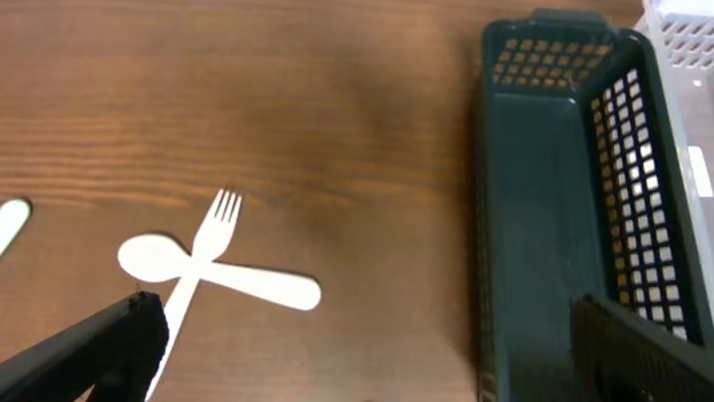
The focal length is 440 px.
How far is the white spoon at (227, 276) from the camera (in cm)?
34.4
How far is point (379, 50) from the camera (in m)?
0.412
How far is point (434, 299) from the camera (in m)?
0.332
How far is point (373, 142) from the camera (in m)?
0.378
